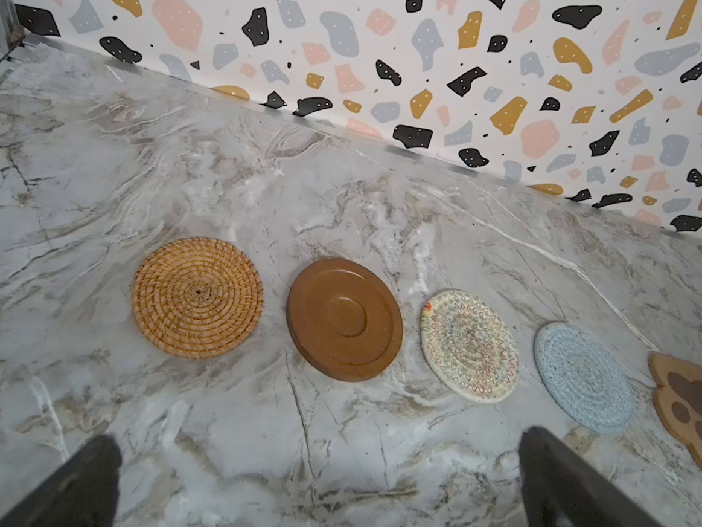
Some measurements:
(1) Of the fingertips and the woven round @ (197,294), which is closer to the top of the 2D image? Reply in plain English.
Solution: The woven round @ (197,294) is closer to the top edge than the fingertips.
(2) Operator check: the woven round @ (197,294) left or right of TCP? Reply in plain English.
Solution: The woven round @ (197,294) is positioned to the gripper's left.
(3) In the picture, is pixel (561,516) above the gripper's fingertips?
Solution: No.
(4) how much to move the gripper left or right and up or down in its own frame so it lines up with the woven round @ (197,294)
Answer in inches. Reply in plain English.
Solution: To line the gripper up with the woven round @ (197,294) in its own frame, it should move 3.8 inches to the left and 4.5 inches down.
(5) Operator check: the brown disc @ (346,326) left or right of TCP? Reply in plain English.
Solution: The brown disc @ (346,326) is positioned to the gripper's right.
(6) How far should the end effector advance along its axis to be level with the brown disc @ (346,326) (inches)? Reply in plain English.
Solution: Ignoring sideways offset, the brown disc @ (346,326) is ahead of the fingertips along the gripper's axis by 9.0 inches.
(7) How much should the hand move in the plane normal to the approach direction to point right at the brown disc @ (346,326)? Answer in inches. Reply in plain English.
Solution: The alignment correction needed for the brown disc @ (346,326) in the end effector's frame is 1.2 inches to the right and 5.9 inches down.
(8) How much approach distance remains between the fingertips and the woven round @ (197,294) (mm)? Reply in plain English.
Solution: Ignoring sideways offset, the woven round @ (197,294) is ahead of the fingertips along the gripper's axis by 224 millimetres.
